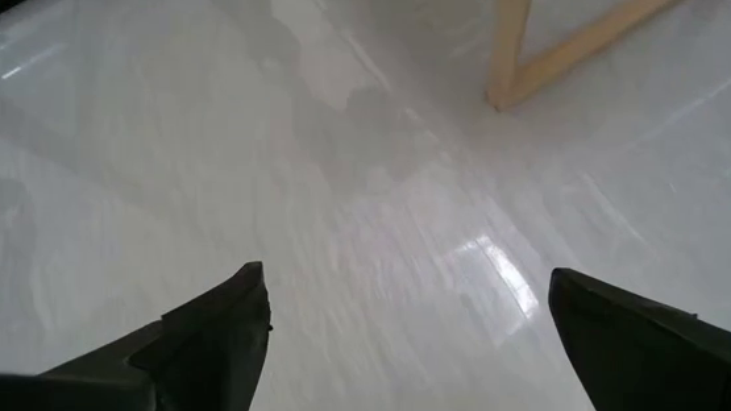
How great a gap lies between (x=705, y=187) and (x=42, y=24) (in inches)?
24.10

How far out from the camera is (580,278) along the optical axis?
0.095 metres

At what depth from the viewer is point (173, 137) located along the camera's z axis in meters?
0.365

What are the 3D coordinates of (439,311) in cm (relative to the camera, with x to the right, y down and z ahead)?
(4.8, 6.9, 27.5)

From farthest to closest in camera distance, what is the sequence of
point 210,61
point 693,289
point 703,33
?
point 210,61 > point 703,33 > point 693,289

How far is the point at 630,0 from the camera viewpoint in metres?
0.331

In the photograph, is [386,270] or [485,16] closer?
[386,270]

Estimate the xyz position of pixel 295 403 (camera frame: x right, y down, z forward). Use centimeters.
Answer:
(-4.4, 12.7, 27.0)

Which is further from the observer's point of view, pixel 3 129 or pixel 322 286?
pixel 3 129

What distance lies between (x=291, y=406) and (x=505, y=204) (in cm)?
19.5

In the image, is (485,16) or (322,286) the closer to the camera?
(322,286)

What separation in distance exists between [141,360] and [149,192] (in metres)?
0.323

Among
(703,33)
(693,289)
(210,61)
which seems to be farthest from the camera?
(210,61)

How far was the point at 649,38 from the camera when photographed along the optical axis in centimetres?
31.8

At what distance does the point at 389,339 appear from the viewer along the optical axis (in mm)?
274

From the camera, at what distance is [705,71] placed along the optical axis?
301 millimetres

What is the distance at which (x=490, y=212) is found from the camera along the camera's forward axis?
0.959ft

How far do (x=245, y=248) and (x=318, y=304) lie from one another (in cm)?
7.1

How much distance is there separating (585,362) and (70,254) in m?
0.378

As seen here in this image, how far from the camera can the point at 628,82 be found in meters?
0.308

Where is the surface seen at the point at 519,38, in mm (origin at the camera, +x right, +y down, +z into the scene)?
(93, -100, 253)

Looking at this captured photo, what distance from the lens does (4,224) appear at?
364mm

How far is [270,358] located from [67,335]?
0.161 meters
